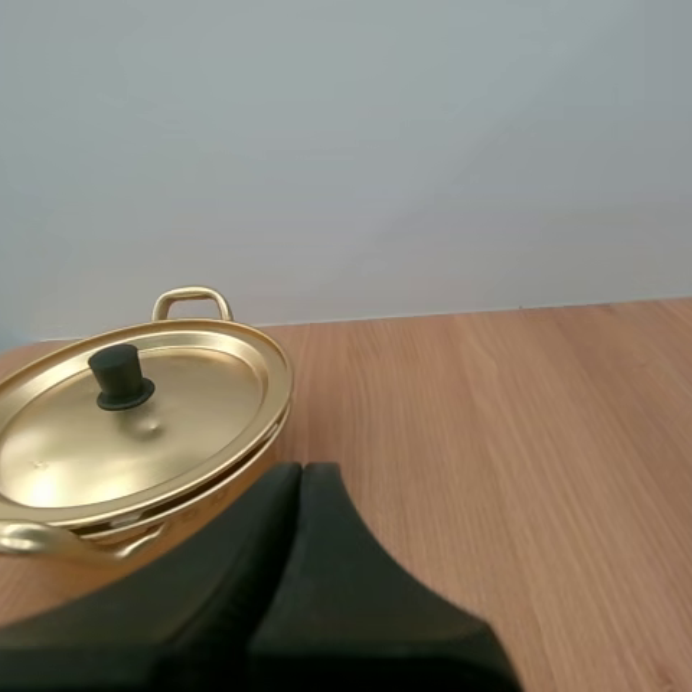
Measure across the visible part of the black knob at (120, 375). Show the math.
Physical span: about 3.1 cm
Edges: (114, 344), (128, 408)
Span in pixels = sqrt((128 - 114)^2 + (408 - 344)^2) = 66 px
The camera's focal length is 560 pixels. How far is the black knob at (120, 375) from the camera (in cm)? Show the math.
Distance from the camera = focal length * physical span / span in pixels = 560 * 3.1 / 66 = 26.3 cm
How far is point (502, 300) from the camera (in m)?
0.498
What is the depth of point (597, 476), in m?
0.314
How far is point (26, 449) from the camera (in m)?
0.255
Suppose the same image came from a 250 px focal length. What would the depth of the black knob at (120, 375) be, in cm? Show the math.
Distance from the camera = focal length * physical span / span in pixels = 250 * 3.1 / 66 = 11.7 cm
